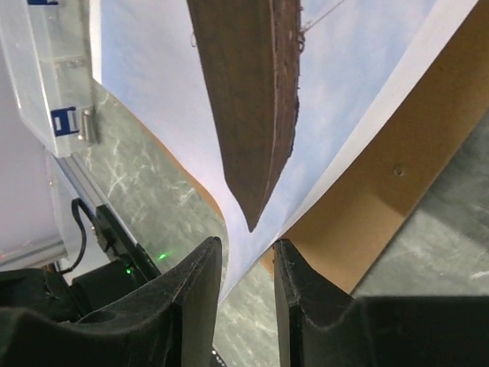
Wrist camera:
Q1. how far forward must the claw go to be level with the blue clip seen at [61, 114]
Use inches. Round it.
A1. About 9 in

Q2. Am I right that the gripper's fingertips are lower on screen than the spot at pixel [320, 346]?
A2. No

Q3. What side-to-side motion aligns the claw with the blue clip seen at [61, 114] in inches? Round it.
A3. Left by 8 in

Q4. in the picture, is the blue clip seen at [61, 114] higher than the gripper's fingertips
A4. Yes

